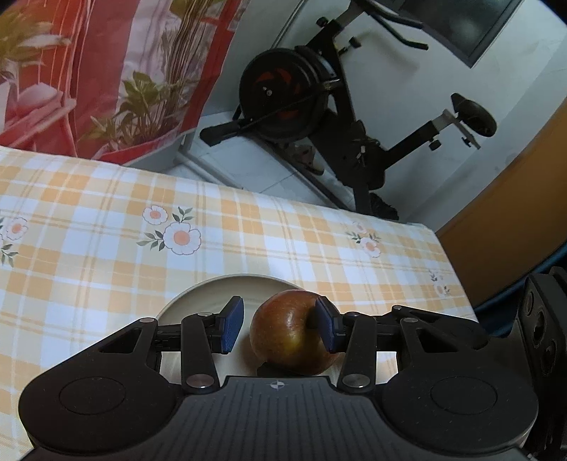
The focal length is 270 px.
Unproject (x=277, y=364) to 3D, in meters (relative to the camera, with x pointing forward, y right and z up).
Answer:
(0.146, 0.000, -0.074)

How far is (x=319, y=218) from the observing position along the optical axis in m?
0.373

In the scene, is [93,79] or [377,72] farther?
[377,72]

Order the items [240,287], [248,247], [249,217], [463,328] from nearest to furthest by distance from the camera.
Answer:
[463,328]
[240,287]
[248,247]
[249,217]

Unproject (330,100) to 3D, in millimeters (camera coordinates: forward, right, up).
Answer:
(1052, 237, 624)

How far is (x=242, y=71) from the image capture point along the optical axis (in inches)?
46.93

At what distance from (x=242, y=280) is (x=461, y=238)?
0.775 meters

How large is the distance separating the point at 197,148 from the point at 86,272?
1.044 metres

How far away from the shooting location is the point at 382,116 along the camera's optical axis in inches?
45.24

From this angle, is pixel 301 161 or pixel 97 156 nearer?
pixel 97 156

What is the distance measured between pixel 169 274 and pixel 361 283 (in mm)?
231

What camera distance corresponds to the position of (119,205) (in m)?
0.238

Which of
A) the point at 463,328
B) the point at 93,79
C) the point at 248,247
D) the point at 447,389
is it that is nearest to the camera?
the point at 447,389

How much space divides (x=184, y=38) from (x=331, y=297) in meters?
0.652

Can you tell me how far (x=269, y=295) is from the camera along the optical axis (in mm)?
234

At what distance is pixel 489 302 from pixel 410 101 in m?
0.958

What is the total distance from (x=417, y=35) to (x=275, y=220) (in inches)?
49.45

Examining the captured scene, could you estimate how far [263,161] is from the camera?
1.280 m

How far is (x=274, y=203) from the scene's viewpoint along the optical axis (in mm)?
352

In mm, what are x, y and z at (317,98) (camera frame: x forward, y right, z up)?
(1016, 172, 607)

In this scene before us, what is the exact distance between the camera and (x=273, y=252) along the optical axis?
295 mm

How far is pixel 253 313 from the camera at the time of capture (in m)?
0.223

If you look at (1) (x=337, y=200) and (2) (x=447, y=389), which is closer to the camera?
(2) (x=447, y=389)
